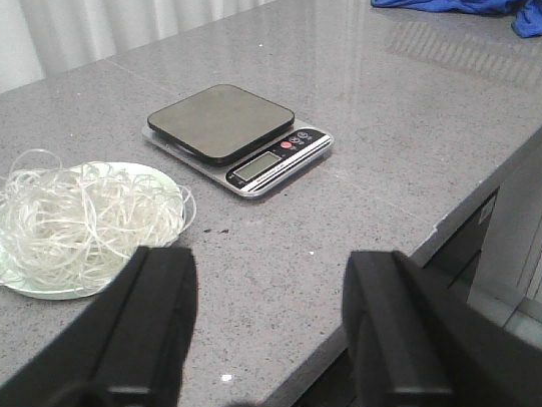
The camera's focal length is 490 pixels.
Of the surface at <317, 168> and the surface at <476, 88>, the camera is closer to the surface at <317, 168>.
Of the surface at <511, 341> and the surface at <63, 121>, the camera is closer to the surface at <511, 341>.
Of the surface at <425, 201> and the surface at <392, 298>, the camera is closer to the surface at <392, 298>.
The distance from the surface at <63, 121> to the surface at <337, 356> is 0.48 m.
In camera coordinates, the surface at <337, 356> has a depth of 0.42 m.
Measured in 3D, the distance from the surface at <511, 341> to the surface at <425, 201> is 0.44 m.
